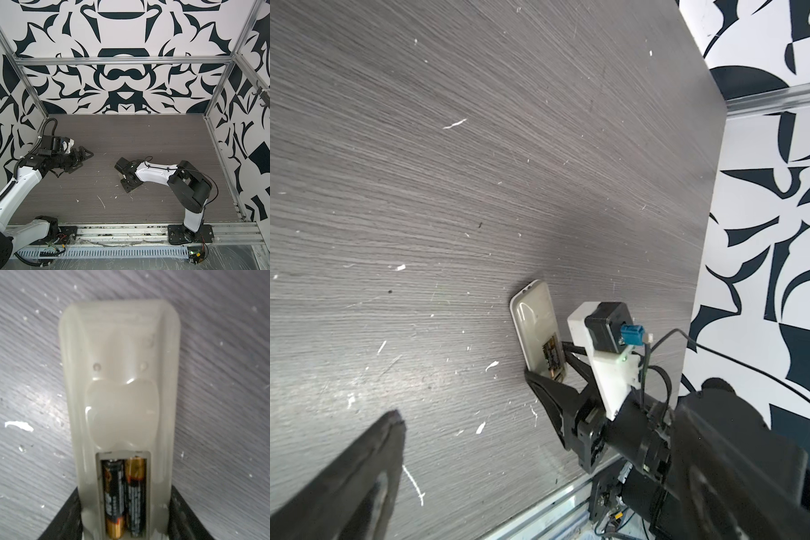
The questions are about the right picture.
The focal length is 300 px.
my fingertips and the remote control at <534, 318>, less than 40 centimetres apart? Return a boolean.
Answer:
True
